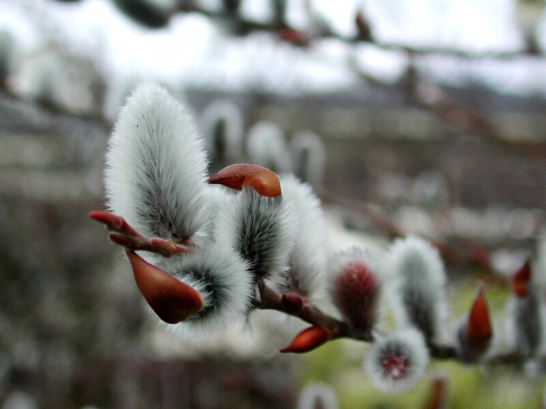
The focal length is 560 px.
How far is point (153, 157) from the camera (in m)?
0.075
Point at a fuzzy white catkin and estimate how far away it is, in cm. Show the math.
Location: (157, 167)
Endpoints: (145, 84), (168, 239)
Apparent span = sqrt((168 - 145)^2 + (239 - 84)^2) = 157 px
True span ≈ 2.1 cm
Distance from the camera = focal length * true span / apparent span = 560 * 2.1 / 157 = 7.5 cm
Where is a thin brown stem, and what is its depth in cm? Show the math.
Location: (135, 236)
Endpoints: (89, 216), (185, 252)
Apparent span = sqrt((185 - 89)^2 + (252 - 216)^2) = 103 px
True span ≈ 1.3 cm
Distance from the camera = focal length * true span / apparent span = 560 * 1.3 / 103 = 7.1 cm
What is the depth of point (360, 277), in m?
0.099
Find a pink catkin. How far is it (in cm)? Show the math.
Location: (357, 294)
Endpoints: (351, 262), (363, 328)
Apparent span = sqrt((363 - 351)^2 + (328 - 262)^2) = 67 px
True span ≈ 1.2 cm
Distance from the camera = focal length * true span / apparent span = 560 * 1.2 / 67 = 10.0 cm
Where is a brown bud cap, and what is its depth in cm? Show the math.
Location: (164, 291)
Endpoints: (125, 252), (191, 314)
Apparent span = sqrt((191 - 125)^2 + (314 - 252)^2) = 91 px
True span ≈ 1.1 cm
Distance from the camera = focal length * true span / apparent span = 560 * 1.1 / 91 = 6.8 cm
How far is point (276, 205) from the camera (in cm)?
8.1
